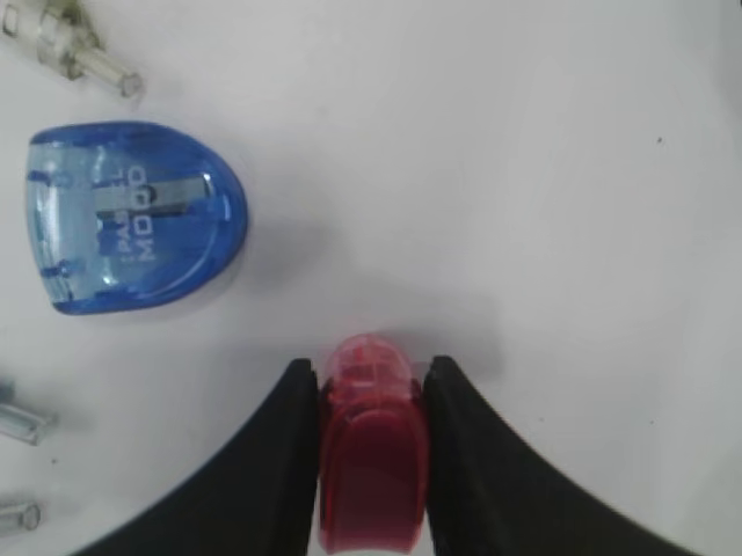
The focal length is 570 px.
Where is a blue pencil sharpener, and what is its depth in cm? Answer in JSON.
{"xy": [132, 220], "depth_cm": 10.9}
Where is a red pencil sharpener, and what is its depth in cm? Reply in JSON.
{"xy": [369, 447], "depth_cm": 9.8}
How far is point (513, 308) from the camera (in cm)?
13.7
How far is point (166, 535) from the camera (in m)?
0.063
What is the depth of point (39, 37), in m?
0.112
